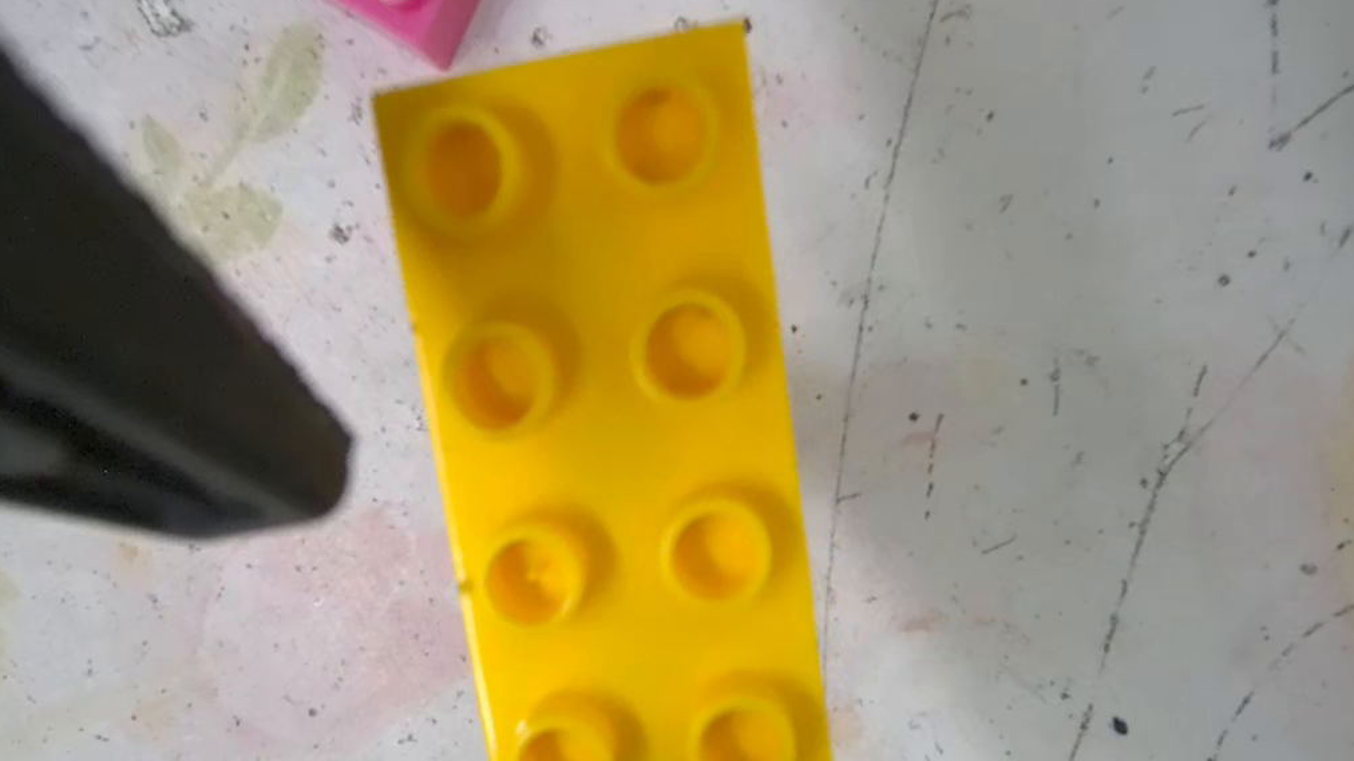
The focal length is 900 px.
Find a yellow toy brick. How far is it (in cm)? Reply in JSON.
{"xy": [570, 173], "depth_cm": 7.4}
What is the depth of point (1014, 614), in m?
0.20
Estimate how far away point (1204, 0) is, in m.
0.18
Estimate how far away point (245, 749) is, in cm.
21.3
